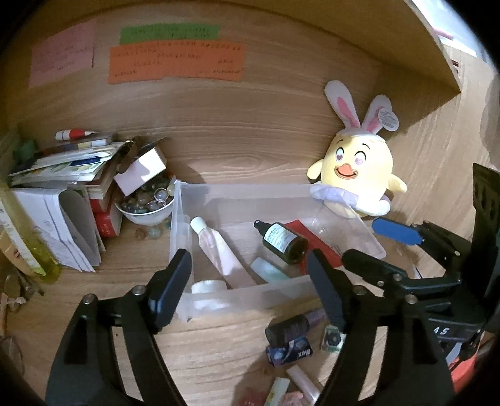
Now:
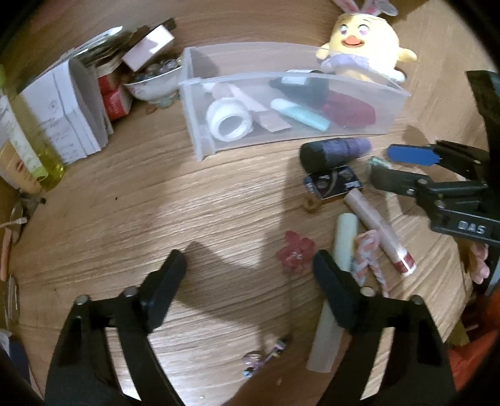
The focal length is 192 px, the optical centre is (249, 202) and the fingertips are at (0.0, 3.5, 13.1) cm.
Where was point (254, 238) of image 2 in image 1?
[224, 388]
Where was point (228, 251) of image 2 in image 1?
[205, 394]
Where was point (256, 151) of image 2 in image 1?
[230, 320]
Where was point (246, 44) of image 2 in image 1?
[236, 187]
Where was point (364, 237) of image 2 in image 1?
[288, 398]
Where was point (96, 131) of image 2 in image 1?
[90, 256]
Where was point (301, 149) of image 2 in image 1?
[266, 328]
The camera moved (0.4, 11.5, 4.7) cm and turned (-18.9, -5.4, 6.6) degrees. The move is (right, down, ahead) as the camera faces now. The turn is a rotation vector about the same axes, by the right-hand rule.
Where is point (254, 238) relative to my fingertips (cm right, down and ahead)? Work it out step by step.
In image 1: (224, 388)
Lens distortion: too large to triangulate
Depth by eye ≈ 13.0 cm
Right of the camera = (x - centre x) × depth / focal length = (254 - 249) × 13.0 / 192 = 0.3 cm
Down from the camera = (y - centre y) × depth / focal length = (238 - 202) × 13.0 / 192 = 2.4 cm
From the fingertips = (right, down, depth) - fingertips = (0.3, 2.4, 13.0) - (0.0, 3.5, 13.1) = (0.3, -1.1, -0.1) cm
Would the fingertips close on that exact spot? yes
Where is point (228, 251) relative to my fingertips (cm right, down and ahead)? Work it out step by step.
In image 1: (205, 394)
Lens distortion: too large to triangulate
Depth by eye ≈ 12.4 cm
Right of the camera = (x - centre x) × depth / focal length = (228 - 249) × 12.4 / 192 = -1.4 cm
Down from the camera = (y - centre y) × depth / focal length = (251 - 202) × 12.4 / 192 = 3.2 cm
From the fingertips = (right, down, depth) - fingertips = (-1.4, 3.2, 12.4) - (0.0, 3.5, 13.1) = (-1.4, -0.3, -0.7) cm
Would the fingertips close on that exact spot? yes
